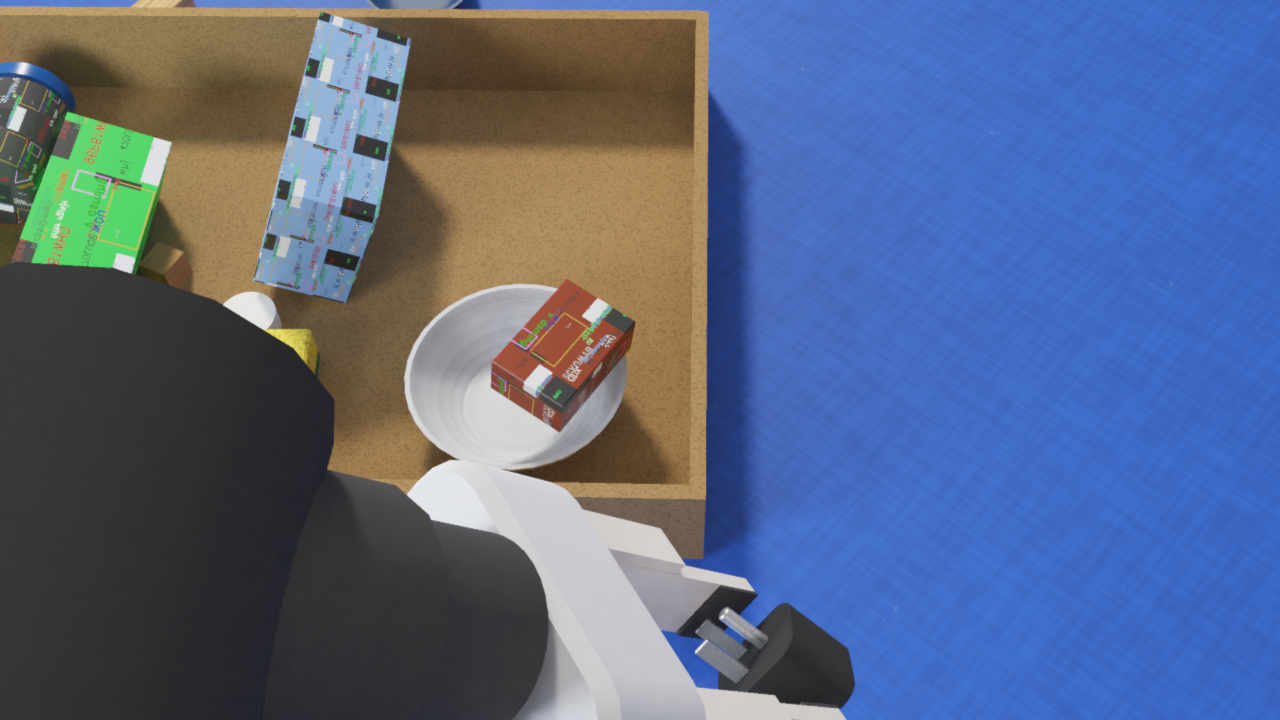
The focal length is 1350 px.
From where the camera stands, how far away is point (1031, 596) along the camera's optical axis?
797 mm

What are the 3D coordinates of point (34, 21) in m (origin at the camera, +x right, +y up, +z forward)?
(-0.446, 0.249, 0.996)

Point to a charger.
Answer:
(779, 658)

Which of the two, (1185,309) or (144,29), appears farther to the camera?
(144,29)

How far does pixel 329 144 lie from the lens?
0.865 m

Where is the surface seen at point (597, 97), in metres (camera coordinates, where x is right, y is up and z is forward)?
(-0.032, 0.200, 1.032)

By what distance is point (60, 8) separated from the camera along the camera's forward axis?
99.4cm

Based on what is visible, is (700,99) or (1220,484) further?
(700,99)

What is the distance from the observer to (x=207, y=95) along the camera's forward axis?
104.1 centimetres

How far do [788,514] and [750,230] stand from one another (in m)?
0.227

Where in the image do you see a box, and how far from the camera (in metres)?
(334, 160), 0.860 metres

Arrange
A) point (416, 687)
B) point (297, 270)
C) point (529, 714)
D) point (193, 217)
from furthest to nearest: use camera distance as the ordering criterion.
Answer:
point (193, 217)
point (297, 270)
point (529, 714)
point (416, 687)

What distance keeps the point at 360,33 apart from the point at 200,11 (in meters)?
0.148

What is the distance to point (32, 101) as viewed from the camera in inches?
37.61

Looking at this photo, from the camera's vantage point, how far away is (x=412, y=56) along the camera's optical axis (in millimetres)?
1012

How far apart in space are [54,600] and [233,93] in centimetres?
89.0

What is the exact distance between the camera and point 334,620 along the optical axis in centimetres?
26.6

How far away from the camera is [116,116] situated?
103.1 centimetres

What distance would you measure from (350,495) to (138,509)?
0.207 feet
